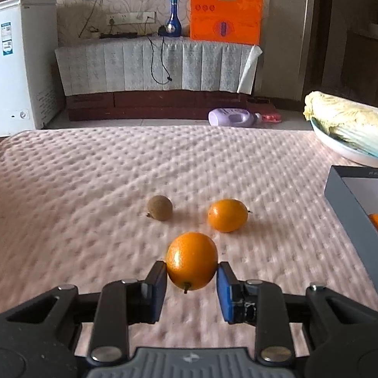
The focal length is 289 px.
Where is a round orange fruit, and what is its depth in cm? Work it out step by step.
Pixel: (191, 260)
Endpoints: (186, 232), (197, 289)
Span in pixels = √((197 - 186)² + (289 - 232)²) = 58 px
Actual span ≈ 3.1 cm
Depth = focal length · actual span / span in pixels = 289 · 3.1 / 58 = 15.4 cm
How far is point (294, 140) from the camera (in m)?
0.461
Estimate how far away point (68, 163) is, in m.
0.377
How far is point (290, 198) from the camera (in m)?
0.330
